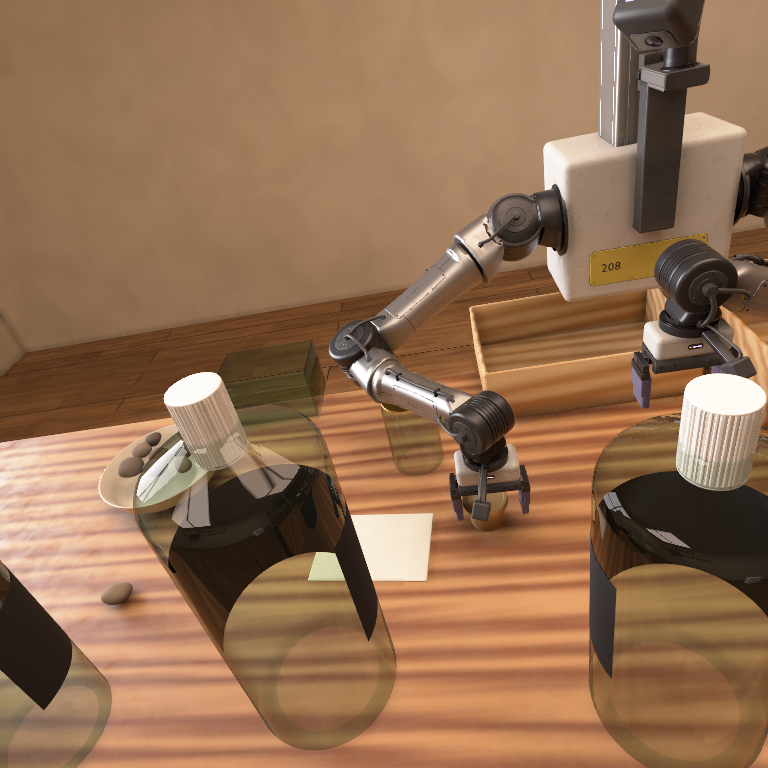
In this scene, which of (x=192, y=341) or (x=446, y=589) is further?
(x=192, y=341)

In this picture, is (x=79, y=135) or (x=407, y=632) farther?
(x=79, y=135)

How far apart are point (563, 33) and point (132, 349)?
312.7cm

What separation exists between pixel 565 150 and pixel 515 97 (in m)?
2.309

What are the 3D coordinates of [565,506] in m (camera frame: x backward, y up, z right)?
(-0.951, -0.208, 0.308)

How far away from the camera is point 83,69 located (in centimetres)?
299.0

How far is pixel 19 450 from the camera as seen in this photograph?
56.94 inches

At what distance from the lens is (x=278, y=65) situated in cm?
295.3

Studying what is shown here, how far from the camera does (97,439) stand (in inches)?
55.74

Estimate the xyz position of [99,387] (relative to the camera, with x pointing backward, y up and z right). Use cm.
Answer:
(-335.5, -2.1, -170.4)

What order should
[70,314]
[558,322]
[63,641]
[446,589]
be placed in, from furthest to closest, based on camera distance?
[70,314] → [558,322] → [446,589] → [63,641]

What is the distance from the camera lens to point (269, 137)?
3.156 meters

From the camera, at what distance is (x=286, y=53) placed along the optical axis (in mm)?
2921

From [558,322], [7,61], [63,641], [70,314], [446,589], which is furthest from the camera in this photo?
[70,314]

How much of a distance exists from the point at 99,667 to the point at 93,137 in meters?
3.192

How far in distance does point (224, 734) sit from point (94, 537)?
0.544 metres

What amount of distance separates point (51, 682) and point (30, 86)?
342.1cm

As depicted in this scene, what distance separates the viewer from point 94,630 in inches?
36.70

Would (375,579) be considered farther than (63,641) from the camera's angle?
Yes

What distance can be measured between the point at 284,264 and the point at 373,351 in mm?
2748

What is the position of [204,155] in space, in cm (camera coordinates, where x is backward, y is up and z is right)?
(-322.1, 131.4, -103.2)

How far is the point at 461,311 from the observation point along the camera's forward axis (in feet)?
10.647

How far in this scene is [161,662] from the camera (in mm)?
858
